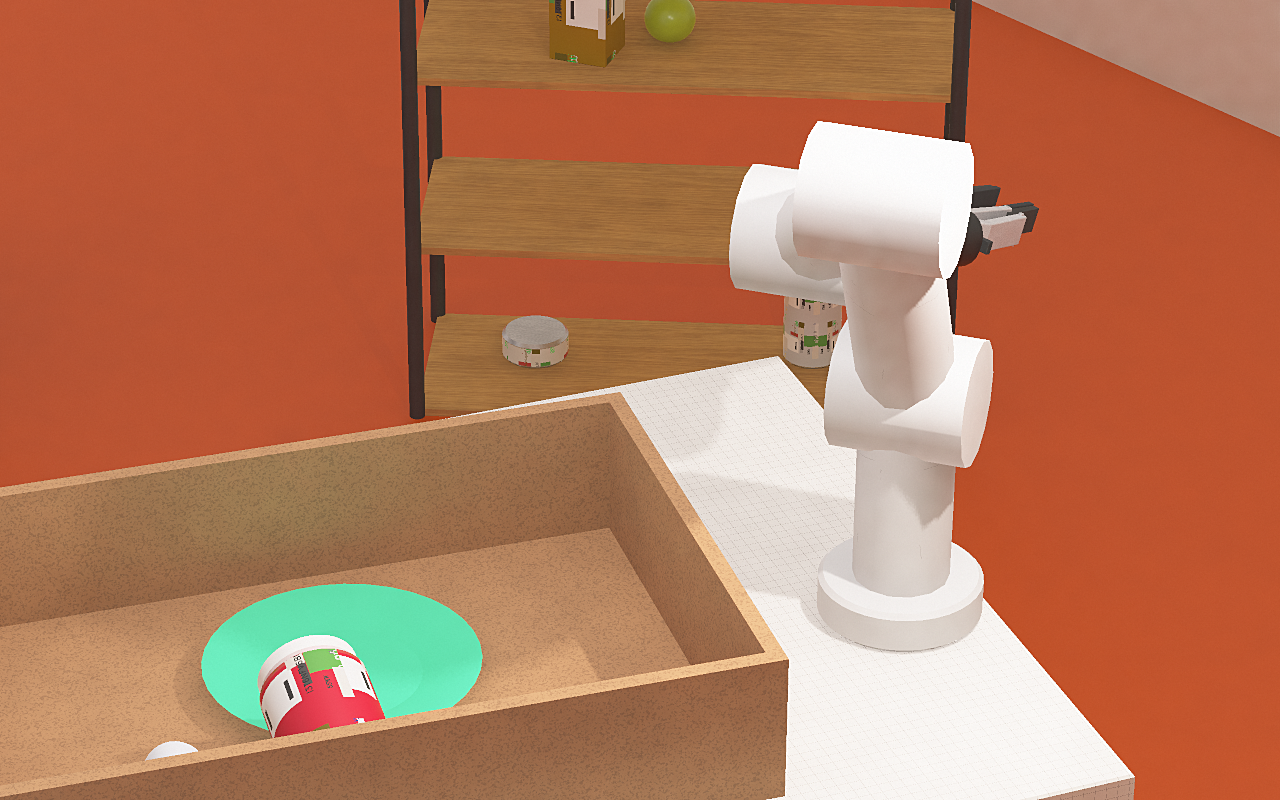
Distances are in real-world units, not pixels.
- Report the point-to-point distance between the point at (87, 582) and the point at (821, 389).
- In the real scene, the point at (87, 582) and the point at (821, 389) are separated by 2.11 m, point to point.
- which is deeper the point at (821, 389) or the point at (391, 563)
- Between the point at (821, 389) and the point at (391, 563), the more distant from the lens is the point at (821, 389).
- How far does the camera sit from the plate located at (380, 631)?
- The range from the camera to the plate located at (380, 631) is 3.13 m.
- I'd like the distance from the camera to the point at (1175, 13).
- Looking through the camera, the point at (1175, 13) is about 5.87 m away.
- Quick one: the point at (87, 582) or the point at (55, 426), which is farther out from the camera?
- Of the point at (55, 426) and the point at (87, 582), the camera is farther from the point at (55, 426).
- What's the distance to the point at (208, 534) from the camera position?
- From where the picture was taken, the point at (208, 534) is about 3.16 m away.
